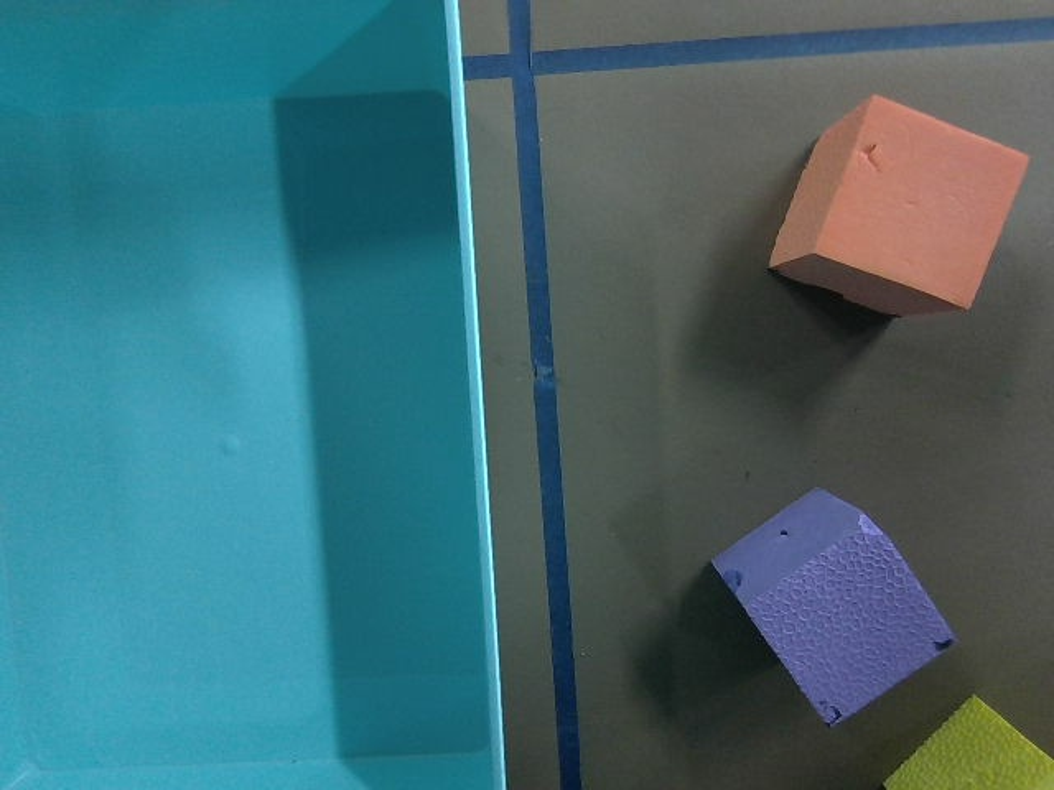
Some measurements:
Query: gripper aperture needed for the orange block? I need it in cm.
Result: 8.0
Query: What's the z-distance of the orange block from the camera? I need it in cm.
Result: 28.0
